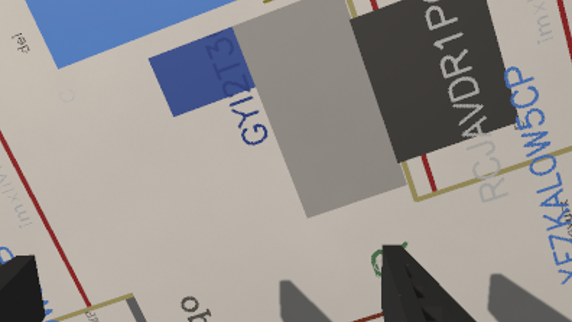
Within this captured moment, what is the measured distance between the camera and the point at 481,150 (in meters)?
0.23

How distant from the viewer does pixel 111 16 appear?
0.22 m

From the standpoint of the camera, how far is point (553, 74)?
0.721 ft

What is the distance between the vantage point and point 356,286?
0.806ft

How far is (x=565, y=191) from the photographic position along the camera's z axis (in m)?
0.23

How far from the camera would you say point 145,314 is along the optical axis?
253mm

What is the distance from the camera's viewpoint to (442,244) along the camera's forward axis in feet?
0.79
